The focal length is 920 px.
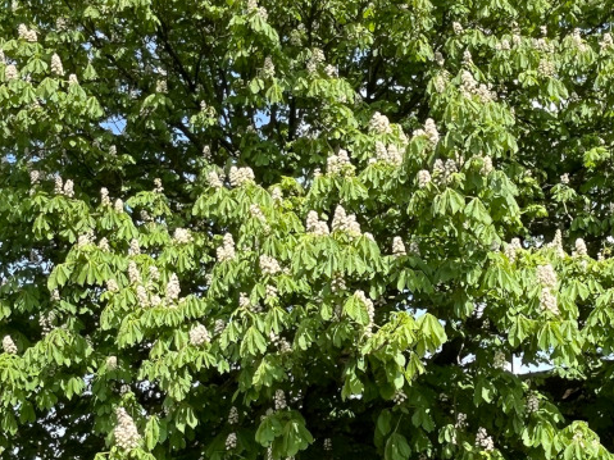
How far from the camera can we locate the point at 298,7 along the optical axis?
10.4 m

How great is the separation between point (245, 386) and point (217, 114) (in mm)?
4552

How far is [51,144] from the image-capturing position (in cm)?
1012

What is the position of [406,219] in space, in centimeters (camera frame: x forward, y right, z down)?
(807, 88, -9)

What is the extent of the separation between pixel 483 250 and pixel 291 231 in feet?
5.37

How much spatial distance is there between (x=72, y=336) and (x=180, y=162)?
343cm

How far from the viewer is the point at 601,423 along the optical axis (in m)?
9.44

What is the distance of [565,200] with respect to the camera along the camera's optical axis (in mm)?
10188

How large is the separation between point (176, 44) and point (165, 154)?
4.35 ft

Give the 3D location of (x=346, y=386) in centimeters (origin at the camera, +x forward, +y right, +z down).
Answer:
(710, 31, 121)

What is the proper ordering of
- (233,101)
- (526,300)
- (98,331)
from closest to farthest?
(526,300) → (98,331) → (233,101)

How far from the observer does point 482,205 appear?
6.97 meters

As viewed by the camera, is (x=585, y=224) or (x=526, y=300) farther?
(x=585, y=224)

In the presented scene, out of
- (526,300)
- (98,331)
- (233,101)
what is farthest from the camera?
(233,101)

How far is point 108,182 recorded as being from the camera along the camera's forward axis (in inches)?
426

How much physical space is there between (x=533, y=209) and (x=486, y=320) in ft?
6.95

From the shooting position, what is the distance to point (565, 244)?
1047cm

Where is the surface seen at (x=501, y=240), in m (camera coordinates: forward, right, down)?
(7.41, 1.60, 0.08)

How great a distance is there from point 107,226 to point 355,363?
10.3 ft

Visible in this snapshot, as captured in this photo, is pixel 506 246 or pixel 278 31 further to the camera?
pixel 278 31

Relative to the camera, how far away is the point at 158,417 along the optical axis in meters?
8.33

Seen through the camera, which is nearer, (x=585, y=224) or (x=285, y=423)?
(x=285, y=423)

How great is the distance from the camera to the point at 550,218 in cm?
1082
